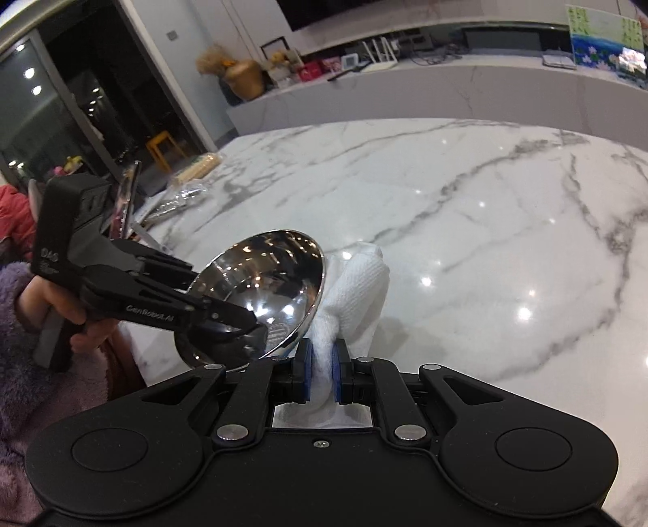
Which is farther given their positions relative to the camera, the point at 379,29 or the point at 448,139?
the point at 379,29

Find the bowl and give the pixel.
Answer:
(267,292)

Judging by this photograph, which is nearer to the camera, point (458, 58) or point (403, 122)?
point (403, 122)

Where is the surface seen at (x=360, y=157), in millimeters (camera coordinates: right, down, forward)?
(58, -173, 434)

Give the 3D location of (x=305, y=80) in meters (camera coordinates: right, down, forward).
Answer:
(-0.109, -1.286, 1.736)

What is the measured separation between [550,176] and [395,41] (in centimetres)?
152.7

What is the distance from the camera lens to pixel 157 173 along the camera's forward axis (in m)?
2.810

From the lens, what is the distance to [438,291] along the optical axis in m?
0.231

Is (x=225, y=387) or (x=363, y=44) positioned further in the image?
(x=363, y=44)

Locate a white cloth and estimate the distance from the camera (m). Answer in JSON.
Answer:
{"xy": [357, 292], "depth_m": 0.149}

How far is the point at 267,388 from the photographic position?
0.075m

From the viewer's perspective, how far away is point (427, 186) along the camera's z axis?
0.326m

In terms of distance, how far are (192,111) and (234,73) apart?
57.7 centimetres

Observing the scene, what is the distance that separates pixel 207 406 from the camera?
6.9cm

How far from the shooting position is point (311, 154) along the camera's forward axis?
51.6cm

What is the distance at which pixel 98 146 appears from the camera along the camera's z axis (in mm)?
2065

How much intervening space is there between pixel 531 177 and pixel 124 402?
0.379 m

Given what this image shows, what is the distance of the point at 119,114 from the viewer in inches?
96.60

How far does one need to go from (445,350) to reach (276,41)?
231.8cm
